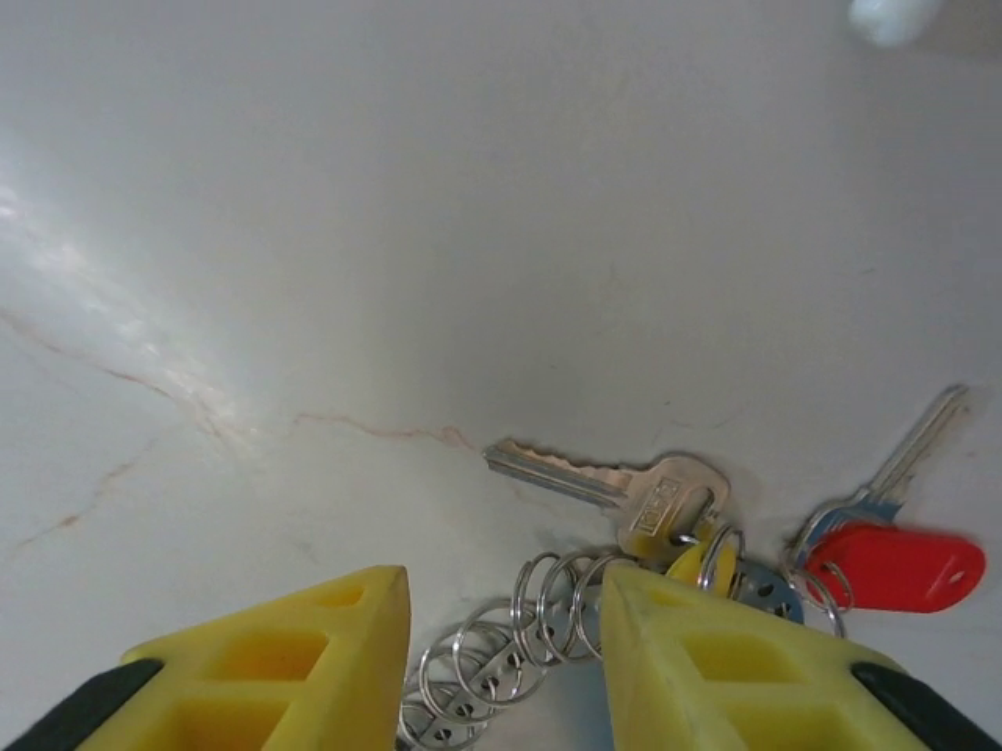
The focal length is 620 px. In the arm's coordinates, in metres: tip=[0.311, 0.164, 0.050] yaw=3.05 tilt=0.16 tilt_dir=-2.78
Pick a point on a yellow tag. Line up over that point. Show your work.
Yellow tag: at (717, 551)
Going straight down, the gripper lands at: (481, 476)
Gap right in the image ≈ 0.049 m
Gap up in the image ≈ -0.016 m
Image right, in the arm's axes = (cos(yaw), sin(yaw)) = (cos(3.05), sin(3.05)) = (-0.996, 0.091)
Image up, in the arm's axes = (-sin(yaw), cos(yaw)) = (-0.091, -0.996)
Move = gap right * image right + gap up * image up = 0.049 * (-0.996, 0.091) + (-0.016) * (-0.091, -0.996) = (-0.047, 0.020) m
New position = tip + move = (0.311, 0.164) + (-0.047, 0.020) = (0.264, 0.184) m
Length of the move = sqrt((-0.047)^2 + 0.020^2) = 0.051 m
Lined up to begin with (within 0.02 m)? 0.051 >= 0.02, so no
